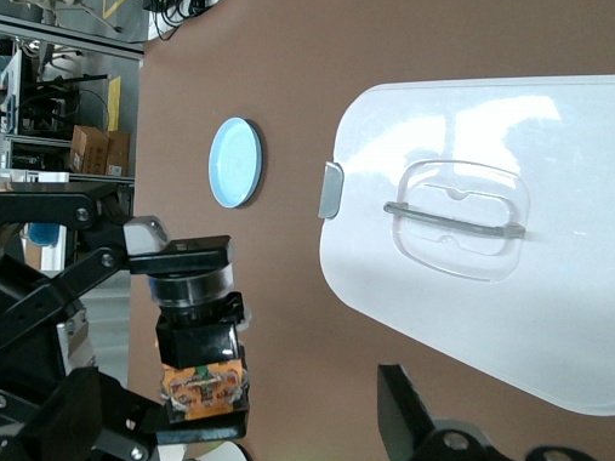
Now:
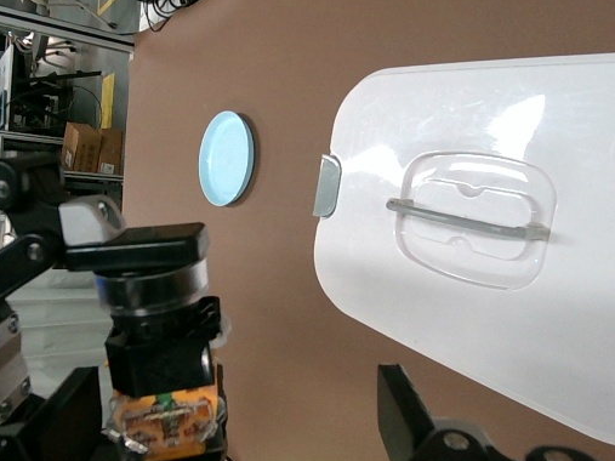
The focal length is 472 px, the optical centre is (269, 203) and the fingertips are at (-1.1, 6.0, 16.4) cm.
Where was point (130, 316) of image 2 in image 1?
[175, 307]
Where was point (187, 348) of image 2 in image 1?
[219, 331]
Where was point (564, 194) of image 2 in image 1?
[537, 198]
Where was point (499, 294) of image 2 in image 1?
[482, 285]
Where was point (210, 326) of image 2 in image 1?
[235, 315]
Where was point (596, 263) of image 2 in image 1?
[563, 258]
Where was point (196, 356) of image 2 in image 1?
[226, 337]
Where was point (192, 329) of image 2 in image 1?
[222, 317]
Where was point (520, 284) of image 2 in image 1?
[501, 276]
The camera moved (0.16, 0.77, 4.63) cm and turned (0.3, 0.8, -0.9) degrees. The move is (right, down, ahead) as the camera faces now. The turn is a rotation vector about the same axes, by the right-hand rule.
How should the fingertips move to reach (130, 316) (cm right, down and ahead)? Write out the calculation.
Match in image 1: (175, 307)
Lens distortion: small
With the camera's turn undone = (175, 307) rotated by (-0.3, -0.8, 0.9) degrees = (166, 308)
Parallax in x = 166 - 130 = 36 px
Pixels from centre = 166 - 269 = -103 px
Depth = (focal length · move right - pixels from centre · move ahead) / parallax = (472 · 0.16 - (-103) · 4.63) / 36 = (75.52 - (-476.89)) / 36 = 552.41 / 36 = 15.3 cm
Right of the camera = (x - centre x) · depth / focal length = (130 - 269) · 15.3 / 472 = -4.5 cm
Down from the camera = (y - centre y) · depth / focal length = (316 - 203) · 15.3 / 472 = 3.7 cm
From the fingertips = (right, down, depth) - fingertips = (-4.5, 3.7, 15.3) - (-1.1, 6.0, 16.4) = (-3.4, -2.3, -1.1) cm
Between the fingers? no
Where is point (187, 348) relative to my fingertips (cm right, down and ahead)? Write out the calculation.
Match in image 1: (219, 331)
Lens distortion: small
With the camera's turn undone = (219, 331) rotated by (-0.3, -0.8, 0.9) degrees = (210, 333)
Parallax in x = 210 - 187 = 23 px
Pixels from centre = 210 - 269 = -59 px
Depth = (focal length · move right - pixels from centre · move ahead) / parallax = (472 · 0.16 - (-59) · 4.63) / 23 = (75.52 - (-273.17)) / 23 = 348.69 / 23 = 15.2 cm
Right of the camera = (x - centre x) · depth / focal length = (187 - 269) · 15.2 / 472 = -2.6 cm
Down from the camera = (y - centre y) · depth / focal length = (348 - 203) · 15.2 / 472 = 4.7 cm
From the fingertips = (right, down, depth) - fingertips = (-2.6, 4.7, 15.2) - (-1.1, 6.0, 16.4) = (-1.5, -1.3, -1.2) cm
Between the fingers? maybe
